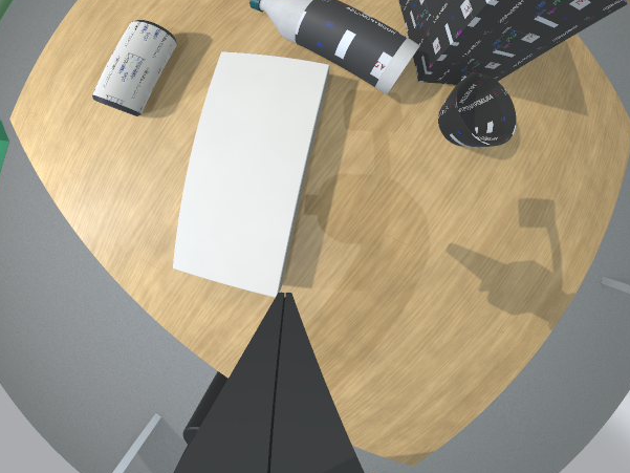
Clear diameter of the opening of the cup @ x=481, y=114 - 7.6 cm
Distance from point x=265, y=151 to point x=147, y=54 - 19.3 cm
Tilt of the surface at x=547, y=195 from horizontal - 0 degrees
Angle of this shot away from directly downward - 8 degrees
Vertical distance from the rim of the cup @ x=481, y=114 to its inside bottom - 6.5 cm
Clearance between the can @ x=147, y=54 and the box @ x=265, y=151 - 8.0 cm
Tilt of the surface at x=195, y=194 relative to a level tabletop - 0 degrees
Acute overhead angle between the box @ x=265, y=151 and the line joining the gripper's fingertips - 78 degrees
